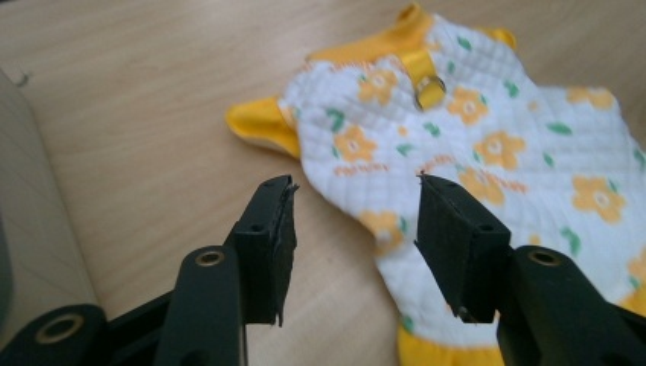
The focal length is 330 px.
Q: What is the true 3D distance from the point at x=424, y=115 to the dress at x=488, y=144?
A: Looks like 4.6 centimetres.
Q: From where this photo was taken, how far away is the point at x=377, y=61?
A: The camera is 22.3 centimetres from the point at x=377, y=61.
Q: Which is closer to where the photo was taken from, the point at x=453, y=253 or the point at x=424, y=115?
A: The point at x=453, y=253.
